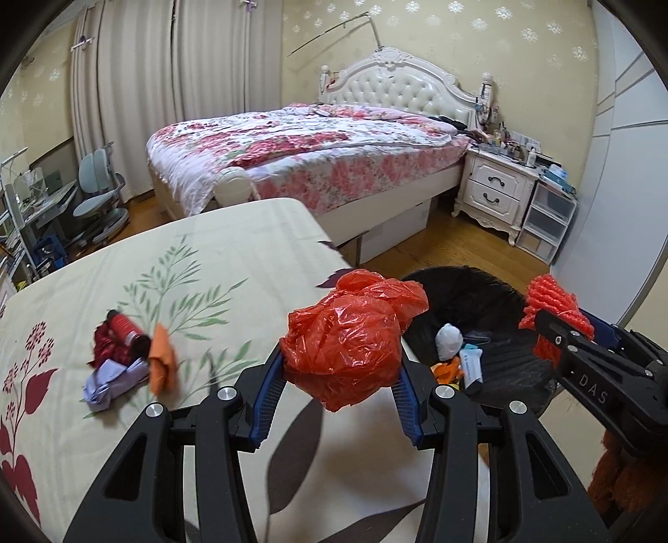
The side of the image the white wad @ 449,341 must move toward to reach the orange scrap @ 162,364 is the left.
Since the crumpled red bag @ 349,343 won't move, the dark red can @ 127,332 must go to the right in the image to meet it.
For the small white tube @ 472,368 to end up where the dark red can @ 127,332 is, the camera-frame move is 37 centimetres to the left, 9 centimetres up and 17 centimetres back.
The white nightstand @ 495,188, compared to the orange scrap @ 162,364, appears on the right side in the image.
